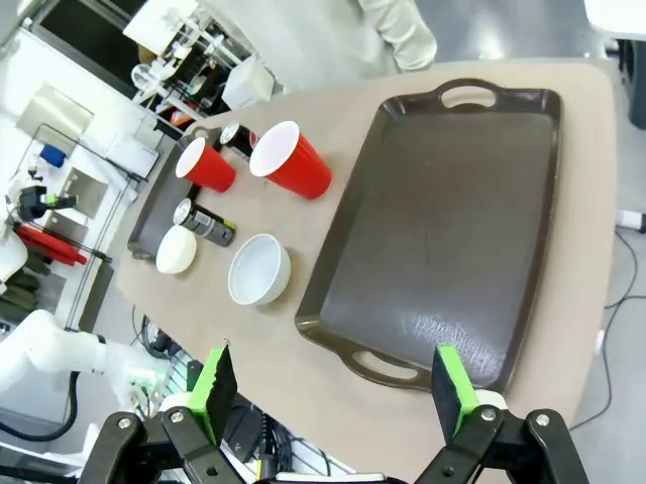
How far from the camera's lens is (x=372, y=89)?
616mm

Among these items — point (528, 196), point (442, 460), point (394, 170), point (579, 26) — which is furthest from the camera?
point (579, 26)

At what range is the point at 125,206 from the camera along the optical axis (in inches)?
169.70

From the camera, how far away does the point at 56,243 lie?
11.522 feet

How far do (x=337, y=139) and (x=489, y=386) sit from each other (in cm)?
46.3

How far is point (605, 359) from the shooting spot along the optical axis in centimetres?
87.3

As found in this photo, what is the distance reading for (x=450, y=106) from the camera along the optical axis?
1.573ft

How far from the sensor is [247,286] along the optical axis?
0.59m

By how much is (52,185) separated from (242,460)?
4.41 meters

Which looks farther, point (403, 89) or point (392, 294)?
point (403, 89)

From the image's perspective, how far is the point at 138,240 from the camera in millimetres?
1005

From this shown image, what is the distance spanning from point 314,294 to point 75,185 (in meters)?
4.56

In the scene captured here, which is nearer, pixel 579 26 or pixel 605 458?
pixel 605 458

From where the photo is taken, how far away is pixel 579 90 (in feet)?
1.20

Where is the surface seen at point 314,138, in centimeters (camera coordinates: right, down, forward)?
(-1.8, -20.9, 66.0)

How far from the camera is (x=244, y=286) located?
587mm

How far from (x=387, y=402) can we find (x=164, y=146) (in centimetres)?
500.7

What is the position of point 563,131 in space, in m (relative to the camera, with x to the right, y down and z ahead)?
(0.298, -0.148, 0.369)

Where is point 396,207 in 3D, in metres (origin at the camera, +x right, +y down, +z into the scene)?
(0.097, -0.058, 0.481)

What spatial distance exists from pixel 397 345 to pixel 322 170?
0.29 metres

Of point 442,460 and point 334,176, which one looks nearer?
point 442,460

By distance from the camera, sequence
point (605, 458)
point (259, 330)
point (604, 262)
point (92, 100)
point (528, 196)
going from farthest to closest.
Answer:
point (92, 100) → point (605, 458) → point (259, 330) → point (528, 196) → point (604, 262)

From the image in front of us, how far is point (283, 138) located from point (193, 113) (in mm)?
2219
